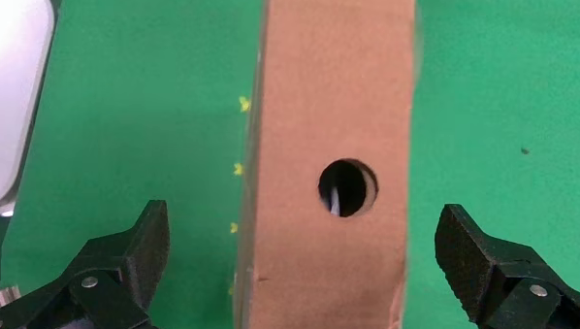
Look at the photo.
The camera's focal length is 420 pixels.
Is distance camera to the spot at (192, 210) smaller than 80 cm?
yes
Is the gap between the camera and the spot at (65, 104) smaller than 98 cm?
yes
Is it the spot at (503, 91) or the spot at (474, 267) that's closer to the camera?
the spot at (474, 267)
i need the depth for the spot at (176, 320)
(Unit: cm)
38.8 cm
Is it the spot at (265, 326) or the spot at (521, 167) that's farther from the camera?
the spot at (521, 167)
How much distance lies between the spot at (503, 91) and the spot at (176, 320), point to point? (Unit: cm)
39.1 cm
